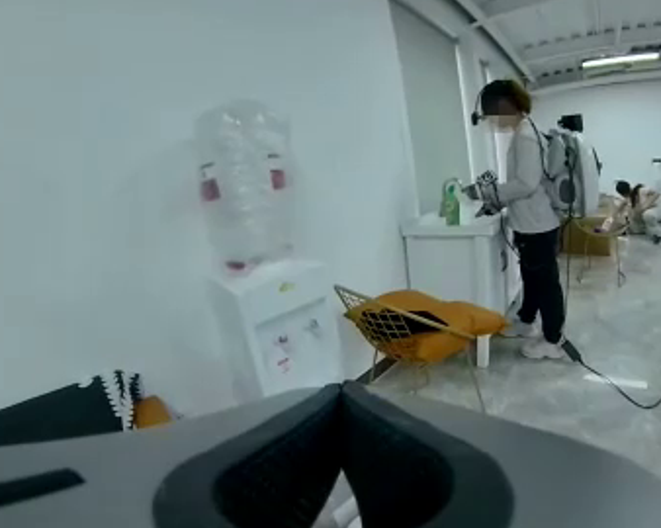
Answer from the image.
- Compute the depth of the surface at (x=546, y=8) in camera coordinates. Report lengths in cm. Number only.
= 206.0
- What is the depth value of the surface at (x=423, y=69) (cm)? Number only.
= 201.3
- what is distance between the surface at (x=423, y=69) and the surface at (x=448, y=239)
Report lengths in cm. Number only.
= 155.7
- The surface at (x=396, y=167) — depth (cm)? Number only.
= 155.7
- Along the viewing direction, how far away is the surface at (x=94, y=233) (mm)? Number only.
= 706
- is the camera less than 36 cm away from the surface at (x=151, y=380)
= No.
